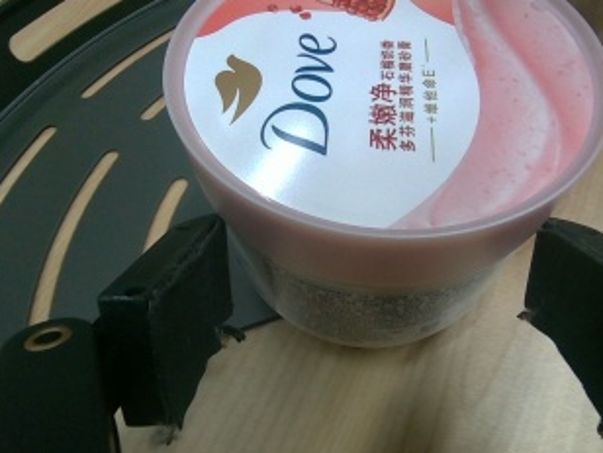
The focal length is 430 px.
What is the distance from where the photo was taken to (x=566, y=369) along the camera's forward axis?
129 mm

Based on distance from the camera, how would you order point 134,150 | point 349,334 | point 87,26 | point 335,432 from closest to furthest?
1. point 349,334
2. point 335,432
3. point 134,150
4. point 87,26

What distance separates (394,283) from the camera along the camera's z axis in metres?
0.076

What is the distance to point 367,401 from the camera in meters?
0.135

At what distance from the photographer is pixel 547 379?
12.9 centimetres

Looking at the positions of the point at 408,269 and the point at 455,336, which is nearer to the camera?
the point at 408,269

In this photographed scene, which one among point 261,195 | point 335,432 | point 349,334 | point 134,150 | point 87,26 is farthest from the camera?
point 87,26

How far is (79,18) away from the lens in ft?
0.867

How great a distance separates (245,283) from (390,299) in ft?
0.288

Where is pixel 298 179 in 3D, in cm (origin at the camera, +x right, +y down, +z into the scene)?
(0.0, -0.8, 7.0)

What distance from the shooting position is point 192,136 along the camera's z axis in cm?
7.6

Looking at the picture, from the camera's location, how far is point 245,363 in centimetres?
14.8

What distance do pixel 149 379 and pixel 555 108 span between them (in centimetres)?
8.3

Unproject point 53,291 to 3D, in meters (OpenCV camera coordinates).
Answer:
(-0.095, 0.025, 0.173)

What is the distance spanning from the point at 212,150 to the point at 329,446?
0.333ft

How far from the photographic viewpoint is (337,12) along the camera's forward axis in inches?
3.42

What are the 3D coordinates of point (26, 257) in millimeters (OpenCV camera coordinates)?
(-111, 13, 183)

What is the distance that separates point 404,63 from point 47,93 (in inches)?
8.57

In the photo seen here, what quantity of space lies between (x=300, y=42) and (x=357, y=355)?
0.332 feet

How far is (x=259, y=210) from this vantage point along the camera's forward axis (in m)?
0.069

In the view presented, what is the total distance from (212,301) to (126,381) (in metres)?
0.021

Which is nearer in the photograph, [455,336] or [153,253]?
[153,253]

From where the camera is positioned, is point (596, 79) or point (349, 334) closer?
point (596, 79)
